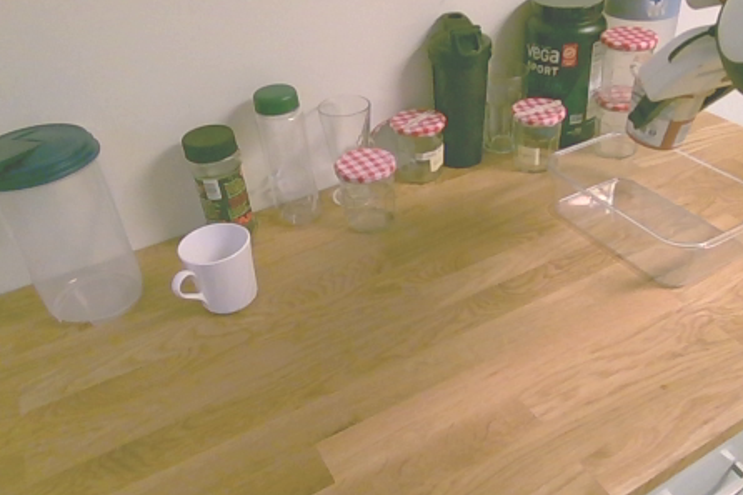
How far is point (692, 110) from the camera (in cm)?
76.2
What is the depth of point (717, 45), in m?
0.49
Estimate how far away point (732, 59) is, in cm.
47.0
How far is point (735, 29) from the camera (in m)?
0.46
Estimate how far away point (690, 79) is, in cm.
61.7
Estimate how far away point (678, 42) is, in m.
0.59
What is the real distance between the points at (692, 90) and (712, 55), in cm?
6.8
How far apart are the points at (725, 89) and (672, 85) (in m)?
0.14
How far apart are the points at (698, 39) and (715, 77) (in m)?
0.07
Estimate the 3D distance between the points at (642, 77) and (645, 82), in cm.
0.7
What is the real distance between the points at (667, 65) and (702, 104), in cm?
16.6
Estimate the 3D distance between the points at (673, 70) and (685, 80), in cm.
2.2
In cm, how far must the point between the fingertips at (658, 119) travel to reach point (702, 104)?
4.9
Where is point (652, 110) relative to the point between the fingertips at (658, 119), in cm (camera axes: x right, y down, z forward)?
-2.8, 0.3, -5.8
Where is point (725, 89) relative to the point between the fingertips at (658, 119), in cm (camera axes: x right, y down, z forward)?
5.1, -2.0, -5.9
